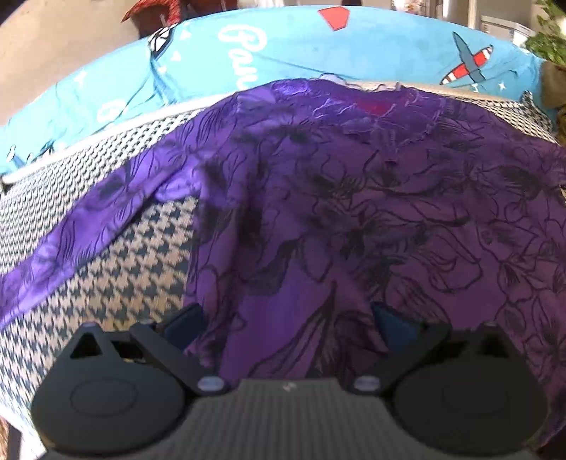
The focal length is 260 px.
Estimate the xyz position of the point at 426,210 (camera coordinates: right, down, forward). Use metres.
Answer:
(0.120, -0.030, 0.208)

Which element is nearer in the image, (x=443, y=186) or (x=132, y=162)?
(x=443, y=186)

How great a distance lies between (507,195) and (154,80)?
582 millimetres

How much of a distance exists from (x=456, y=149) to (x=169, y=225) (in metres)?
0.341

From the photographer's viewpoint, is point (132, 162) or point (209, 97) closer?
point (132, 162)

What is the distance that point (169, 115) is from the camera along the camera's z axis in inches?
15.94

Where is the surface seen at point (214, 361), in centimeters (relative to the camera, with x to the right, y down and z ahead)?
(-4.5, 7.0, 14.3)

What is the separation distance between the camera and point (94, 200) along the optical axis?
25.2cm

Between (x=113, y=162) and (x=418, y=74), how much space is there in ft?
1.899

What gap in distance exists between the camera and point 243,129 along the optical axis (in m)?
0.296

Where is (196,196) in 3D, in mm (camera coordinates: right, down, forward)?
(-96, -50, 258)

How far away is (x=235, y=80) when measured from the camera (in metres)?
0.406

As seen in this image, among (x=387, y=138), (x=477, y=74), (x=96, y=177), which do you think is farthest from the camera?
(x=477, y=74)

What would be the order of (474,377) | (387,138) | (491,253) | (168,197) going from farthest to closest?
(387,138) → (168,197) → (491,253) → (474,377)

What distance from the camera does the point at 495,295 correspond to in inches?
5.87

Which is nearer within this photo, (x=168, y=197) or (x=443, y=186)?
(x=443, y=186)

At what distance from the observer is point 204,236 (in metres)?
0.199

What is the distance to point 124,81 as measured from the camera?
37.2 cm

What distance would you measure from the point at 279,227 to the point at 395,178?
0.127 metres

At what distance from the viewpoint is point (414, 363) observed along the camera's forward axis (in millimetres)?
65

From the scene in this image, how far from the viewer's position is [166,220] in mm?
245

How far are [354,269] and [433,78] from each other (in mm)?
492

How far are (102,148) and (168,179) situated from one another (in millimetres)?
282
